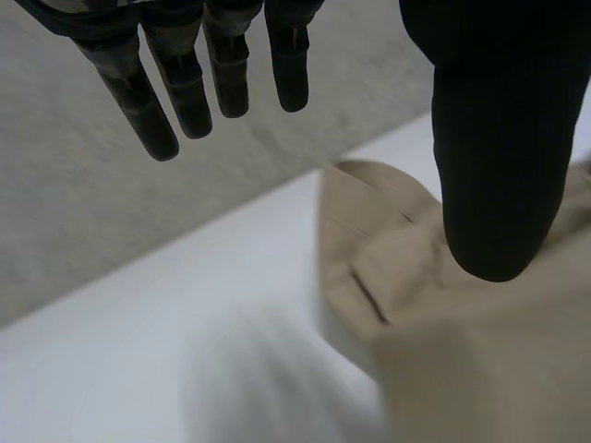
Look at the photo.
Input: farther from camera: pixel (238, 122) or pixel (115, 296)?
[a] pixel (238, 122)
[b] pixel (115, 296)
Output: [a] pixel (238, 122)
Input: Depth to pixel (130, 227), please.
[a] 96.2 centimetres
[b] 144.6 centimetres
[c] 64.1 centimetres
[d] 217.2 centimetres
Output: [c] 64.1 centimetres
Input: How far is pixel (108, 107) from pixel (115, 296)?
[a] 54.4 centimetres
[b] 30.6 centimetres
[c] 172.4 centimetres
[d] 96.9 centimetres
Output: [b] 30.6 centimetres
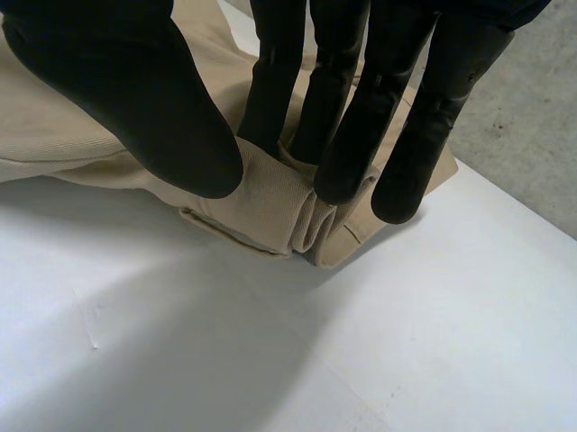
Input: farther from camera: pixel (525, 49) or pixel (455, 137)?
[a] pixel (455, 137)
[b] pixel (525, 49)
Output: [a] pixel (455, 137)
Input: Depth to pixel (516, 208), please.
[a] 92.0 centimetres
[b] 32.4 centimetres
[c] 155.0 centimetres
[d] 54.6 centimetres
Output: [d] 54.6 centimetres
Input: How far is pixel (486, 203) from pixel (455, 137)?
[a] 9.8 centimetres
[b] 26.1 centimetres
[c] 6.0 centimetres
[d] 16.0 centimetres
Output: [d] 16.0 centimetres
